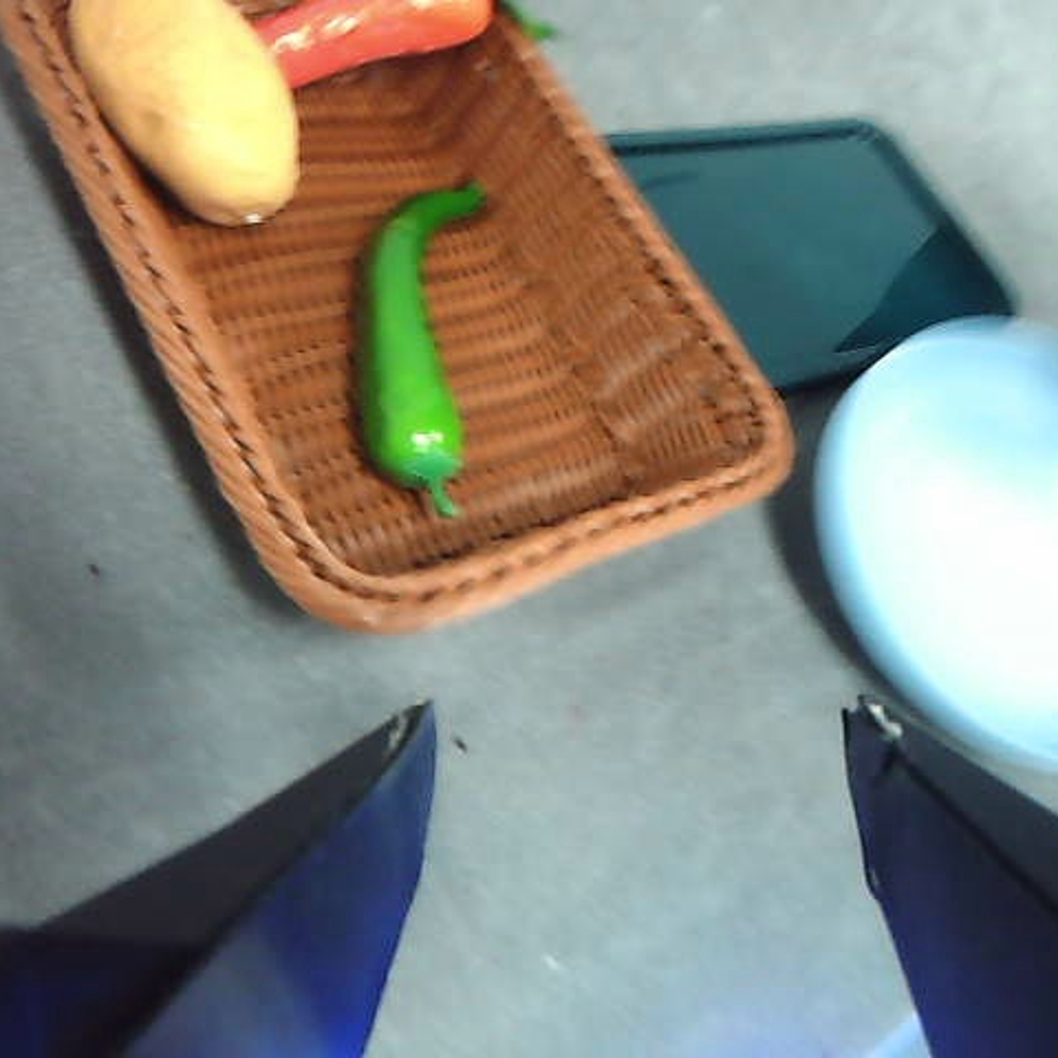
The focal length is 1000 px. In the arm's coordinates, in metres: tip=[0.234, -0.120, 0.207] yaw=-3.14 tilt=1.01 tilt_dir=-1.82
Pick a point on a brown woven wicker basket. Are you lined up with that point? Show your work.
Brown woven wicker basket: at (651, 331)
Spot straight below the gripper: (388, 994)
Error right in the image ≈ 0.059 m
Error up in the image ≈ 0.233 m
Image right, in the arm's axes = (cos(yaw), sin(yaw)) = (cos(-3.14), sin(-3.14)) = (-1.000, -0.002)
Image up, in the arm's axes = (-sin(yaw), cos(yaw)) = (0.002, -1.000)
Move = error right × image right + error up × image up = 0.059 × (-1.000, -0.002) + 0.233 × (0.002, -1.000) = (-0.059, -0.233) m
Target = tip + move = (0.234, -0.120) + (-0.059, -0.233) = (0.175, -0.353) m
Length of the move = √((-0.059)² + (-0.233)²) = 0.240 m
Lined up (within 0.02 m)? 0.240 ≥ 0.02, so no
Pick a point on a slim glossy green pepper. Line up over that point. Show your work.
Slim glossy green pepper: at (402, 353)
Spot straight below the gripper: (388, 994)
Error right in the image ≈ -0.032 m
Error up in the image ≈ 0.191 m
Image right, in the arm's axes = (cos(yaw), sin(yaw)) = (cos(-3.14), sin(-3.14)) = (-1.000, -0.002)
Image up, in the arm's axes = (-sin(yaw), cos(yaw)) = (0.002, -1.000)
Move = error right × image right + error up × image up = -0.032 × (-1.000, -0.002) + 0.191 × (0.002, -1.000) = (0.032, -0.191) m
Target = tip + move = (0.234, -0.120) + (0.032, -0.191) = (0.266, -0.311) m
Length of the move = √(0.032² + (-0.191)²) = 0.194 m
Lined up already (within 0.02 m)? 0.194 ≥ 0.02, so no
